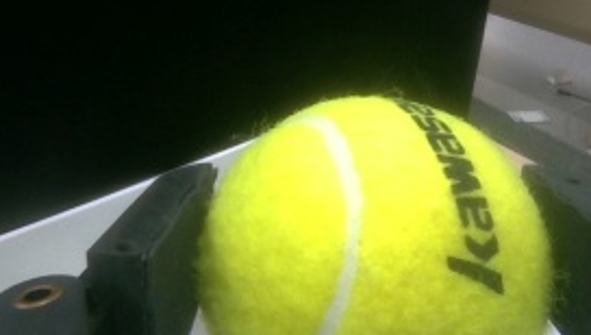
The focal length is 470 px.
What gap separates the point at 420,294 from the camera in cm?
6.6

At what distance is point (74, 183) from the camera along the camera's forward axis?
1.25 metres

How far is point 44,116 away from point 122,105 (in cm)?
17.0

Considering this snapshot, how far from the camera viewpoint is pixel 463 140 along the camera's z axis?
0.259 ft

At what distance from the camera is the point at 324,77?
4.615 feet

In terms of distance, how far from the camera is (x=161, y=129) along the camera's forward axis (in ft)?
4.16

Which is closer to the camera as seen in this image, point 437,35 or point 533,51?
point 437,35

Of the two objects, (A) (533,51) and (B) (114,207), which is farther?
(A) (533,51)

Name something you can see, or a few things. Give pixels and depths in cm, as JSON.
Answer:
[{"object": "ball", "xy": [374, 259], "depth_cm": 6.6}]

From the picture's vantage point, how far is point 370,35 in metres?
1.39

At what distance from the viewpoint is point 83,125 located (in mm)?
1162

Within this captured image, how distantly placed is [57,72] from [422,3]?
0.95 metres

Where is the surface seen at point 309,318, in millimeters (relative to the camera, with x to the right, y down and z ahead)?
(2, 22, 69)

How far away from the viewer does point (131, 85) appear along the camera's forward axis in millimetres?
1161

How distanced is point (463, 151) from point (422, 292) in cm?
2.5

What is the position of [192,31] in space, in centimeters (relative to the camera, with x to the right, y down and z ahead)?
(-24.7, -32.7, 114.8)

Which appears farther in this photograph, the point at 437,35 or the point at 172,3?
the point at 437,35

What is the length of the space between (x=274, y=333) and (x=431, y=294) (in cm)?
2.4
